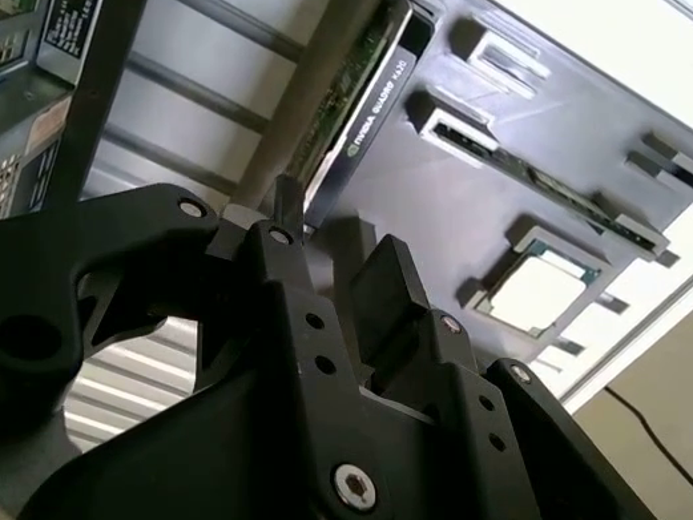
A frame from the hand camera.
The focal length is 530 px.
1. The surface at (35, 374) — depth? No need to be exact.
approximately 59 millimetres
2. Now find how far the surface at (314, 428) is from the surface at (611, 366). No need to be exact.
approximately 349 millimetres
3. Is it the case that the surface at (148, 353) is closer to the camera than the surface at (295, 257)? (yes/no)
no
4. Need the farther of the surface at (506, 499) and the surface at (550, 246) from the camera.
the surface at (550, 246)
5. If you measured straight from the surface at (148, 353) to the surface at (295, 257) with a ruler, what would you get? No need to be exact.
approximately 267 millimetres
6. Say how far the surface at (35, 374) is from the surface at (506, 499). No need to be exact.
approximately 63 millimetres
